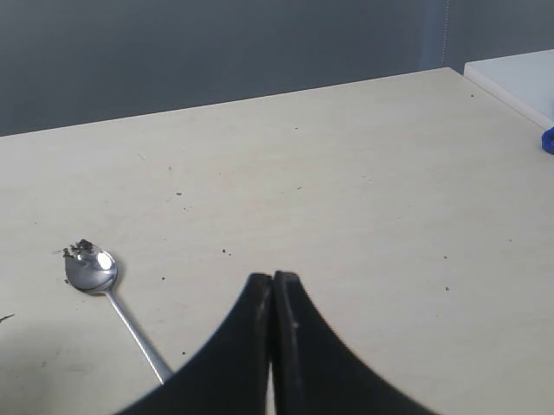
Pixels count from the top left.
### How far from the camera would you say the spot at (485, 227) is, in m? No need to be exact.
0.38

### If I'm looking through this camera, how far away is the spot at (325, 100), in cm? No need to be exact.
62

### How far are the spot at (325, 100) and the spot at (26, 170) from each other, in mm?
404

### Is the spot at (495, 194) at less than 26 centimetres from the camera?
no

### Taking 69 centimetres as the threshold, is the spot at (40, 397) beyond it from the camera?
no

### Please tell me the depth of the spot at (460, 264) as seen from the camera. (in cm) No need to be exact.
35

